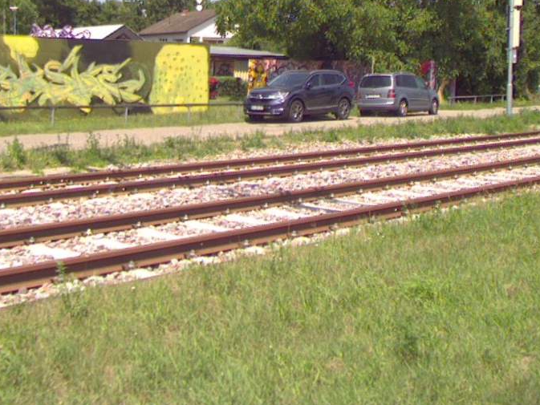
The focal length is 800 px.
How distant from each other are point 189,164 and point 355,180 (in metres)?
2.92

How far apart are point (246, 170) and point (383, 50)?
32.6 meters

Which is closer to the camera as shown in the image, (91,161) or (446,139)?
(91,161)

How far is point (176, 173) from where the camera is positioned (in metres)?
12.8

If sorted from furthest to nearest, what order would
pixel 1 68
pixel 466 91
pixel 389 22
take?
1. pixel 466 91
2. pixel 389 22
3. pixel 1 68

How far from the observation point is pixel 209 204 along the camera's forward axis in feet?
29.1

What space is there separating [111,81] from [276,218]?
24.0m

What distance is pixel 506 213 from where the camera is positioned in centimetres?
743

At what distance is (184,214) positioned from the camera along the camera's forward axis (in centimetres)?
862

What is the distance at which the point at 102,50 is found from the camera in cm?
3109

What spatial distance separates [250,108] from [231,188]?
50.6ft

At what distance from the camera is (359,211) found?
8.42m

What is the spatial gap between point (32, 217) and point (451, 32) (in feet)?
128

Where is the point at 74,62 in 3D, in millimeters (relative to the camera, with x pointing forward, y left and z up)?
(30085, 7624, 5185)

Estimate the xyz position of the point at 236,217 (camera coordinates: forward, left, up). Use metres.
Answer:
(8.87, 0.38, -0.16)

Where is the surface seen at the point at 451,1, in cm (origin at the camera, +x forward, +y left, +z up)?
(4421, -994, 1069)

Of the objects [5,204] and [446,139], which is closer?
[5,204]

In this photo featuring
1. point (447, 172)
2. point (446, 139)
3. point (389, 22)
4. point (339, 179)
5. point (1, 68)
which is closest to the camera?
point (339, 179)

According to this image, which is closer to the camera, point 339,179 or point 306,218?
point 306,218

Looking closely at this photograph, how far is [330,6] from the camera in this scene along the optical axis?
40.2 metres

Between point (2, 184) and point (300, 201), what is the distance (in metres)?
4.04

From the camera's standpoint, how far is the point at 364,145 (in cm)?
1760

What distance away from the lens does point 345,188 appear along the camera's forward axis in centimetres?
1077
